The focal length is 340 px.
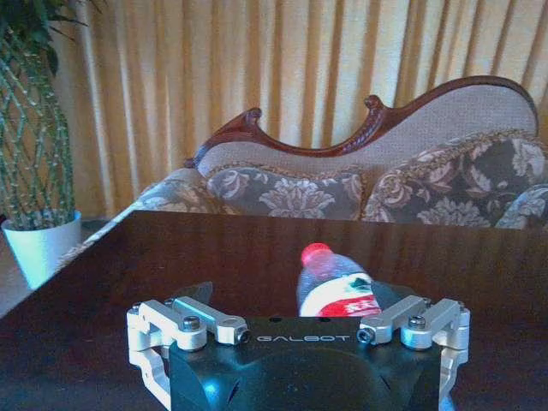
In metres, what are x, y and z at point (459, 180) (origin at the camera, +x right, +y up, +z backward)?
(0.765, 0.122, -1.397)

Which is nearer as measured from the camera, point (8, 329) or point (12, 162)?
point (8, 329)

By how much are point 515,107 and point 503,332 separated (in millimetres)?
1627

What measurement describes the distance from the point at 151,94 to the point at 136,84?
106mm

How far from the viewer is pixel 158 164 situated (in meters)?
2.262

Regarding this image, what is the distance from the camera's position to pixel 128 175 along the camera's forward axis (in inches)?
88.84

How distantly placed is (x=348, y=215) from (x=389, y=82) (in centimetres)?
101.5

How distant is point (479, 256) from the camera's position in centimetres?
43.2

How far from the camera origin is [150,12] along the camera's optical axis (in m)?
1.941

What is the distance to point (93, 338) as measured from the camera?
27.7 cm

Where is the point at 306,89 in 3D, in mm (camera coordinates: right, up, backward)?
(192, 737, -2068)

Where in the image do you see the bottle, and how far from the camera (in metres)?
[333, 285], 0.262 metres

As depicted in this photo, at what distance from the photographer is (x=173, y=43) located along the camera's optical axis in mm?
1994

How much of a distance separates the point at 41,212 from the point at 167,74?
1.056 m

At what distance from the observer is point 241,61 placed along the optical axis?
2015 mm

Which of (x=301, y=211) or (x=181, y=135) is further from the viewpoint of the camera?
(x=181, y=135)

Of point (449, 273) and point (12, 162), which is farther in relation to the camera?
point (12, 162)

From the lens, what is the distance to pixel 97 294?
0.333 m
